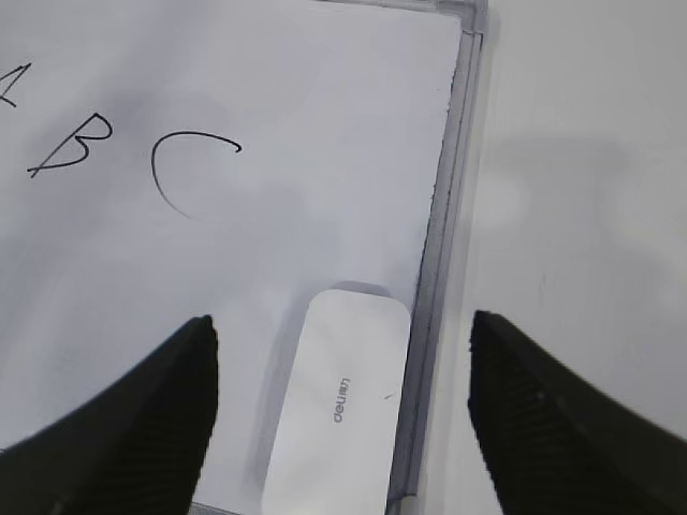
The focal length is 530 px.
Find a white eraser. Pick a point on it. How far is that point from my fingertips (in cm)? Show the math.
Where the fingertips would meet: pixel (340, 348), depth ≈ 12.1 cm
White eraser: pixel (333, 453), depth ≈ 26.5 cm
Forward = object depth − fingertip depth = 26.5 − 12.1 = 14.4 cm
Right of the fingertips ≈ -0.5 cm
Down from the fingertips ≈ 8.3 cm
Distance = √(forward² + right² + down²) = √(14.4² + (-0.5)² + 8.3²) = 16.6 cm
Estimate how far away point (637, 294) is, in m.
0.341
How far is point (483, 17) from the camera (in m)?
0.457
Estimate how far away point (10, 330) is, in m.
0.343
